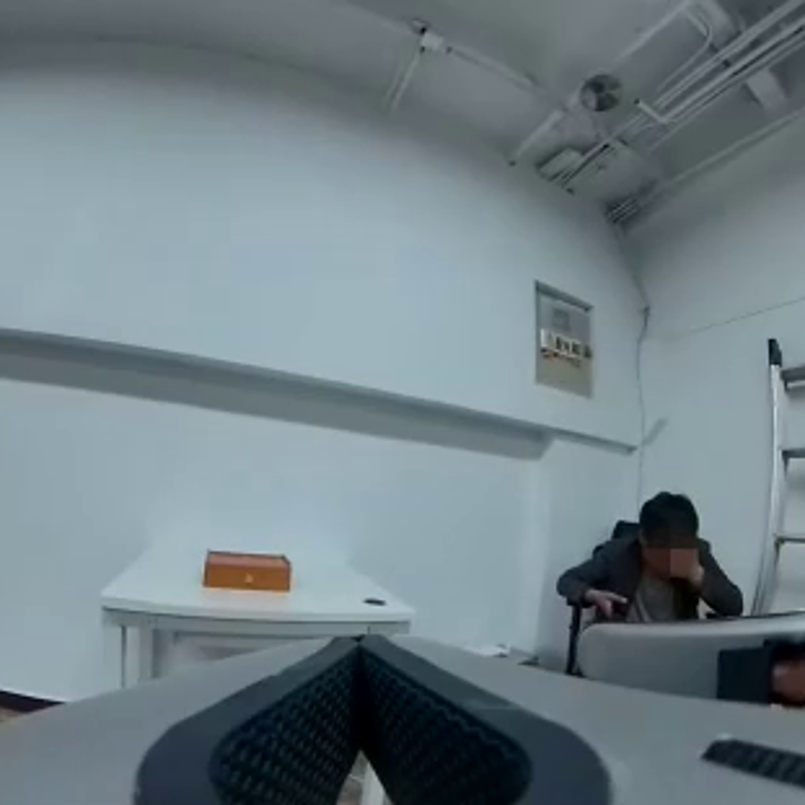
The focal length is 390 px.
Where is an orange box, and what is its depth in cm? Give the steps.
Position in the image: (247, 573)
Edge pixels: (206, 569), (291, 575)
Span in pixels = sqrt((291 - 206)^2 + (575 - 569)^2) = 85 px
Physical span: about 25.1 cm
Distance = focal length * physical span / span in pixels = 390 * 25.1 / 85 = 115.2 cm
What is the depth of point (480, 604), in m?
1.838
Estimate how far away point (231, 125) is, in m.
1.462
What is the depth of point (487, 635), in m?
1.841
